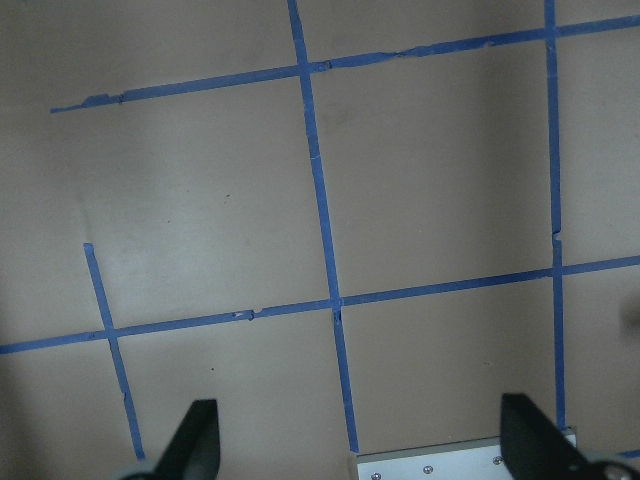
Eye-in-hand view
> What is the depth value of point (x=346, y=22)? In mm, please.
Roughly 436 mm.
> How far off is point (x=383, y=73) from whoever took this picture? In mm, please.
Roughly 447 mm.
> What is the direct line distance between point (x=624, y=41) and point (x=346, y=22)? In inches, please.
Roughly 10.5 in.
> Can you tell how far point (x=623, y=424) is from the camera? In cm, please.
Roughly 53.7 cm.
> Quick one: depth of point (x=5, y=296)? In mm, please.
Roughly 494 mm.
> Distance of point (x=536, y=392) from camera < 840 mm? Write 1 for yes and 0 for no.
1
